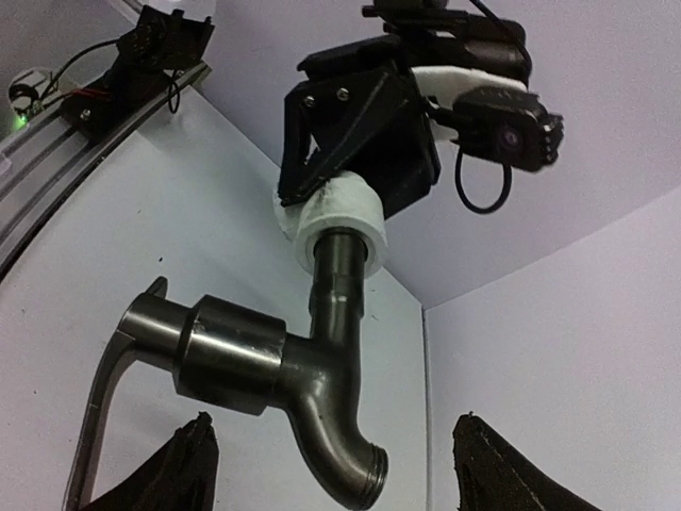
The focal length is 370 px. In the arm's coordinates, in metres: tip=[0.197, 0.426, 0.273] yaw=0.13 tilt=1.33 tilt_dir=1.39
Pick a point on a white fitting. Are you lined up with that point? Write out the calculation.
White fitting: pixel (346, 202)
Where the gripper would land if lowered straight down: (341, 439)
Offset right in the image ≈ -0.006 m
Offset up in the image ≈ 0.085 m
Image right, in the arm's axes = (cos(yaw), sin(yaw)) = (cos(0.13), sin(0.13)) = (0.992, 0.130)
Image up, in the arm's axes = (-sin(yaw), cos(yaw)) = (-0.130, 0.992)
Move = offset right × image right + offset up × image up = -0.006 × (0.992, 0.130) + 0.085 × (-0.130, 0.992) = (-0.017, 0.084) m
Goal = tip + move = (0.197, 0.426) + (-0.017, 0.084) = (0.180, 0.510) m
Length of the move = √((-0.017)² + 0.084²) = 0.086 m
Lined up (within 0.02 m)? 0.086 ≥ 0.02, so no
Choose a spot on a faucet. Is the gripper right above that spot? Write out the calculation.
Faucet: pixel (232, 357)
Where the gripper would land if lowered straight down: (341, 439)
Offset right in the image ≈ -0.030 m
Offset up in the image ≈ 0.018 m
Image right, in the arm's axes = (cos(yaw), sin(yaw)) = (cos(0.13), sin(0.13)) = (0.992, 0.130)
Image up, in the arm's axes = (-sin(yaw), cos(yaw)) = (-0.130, 0.992)
Move = offset right × image right + offset up × image up = -0.030 × (0.992, 0.130) + 0.018 × (-0.130, 0.992) = (-0.032, 0.014) m
Goal = tip + move = (0.197, 0.426) + (-0.032, 0.014) = (0.165, 0.440) m
Length of the move = √((-0.032)² + 0.014²) = 0.035 m
Lined up (within 0.02 m)? 0.035 ≥ 0.02, so no
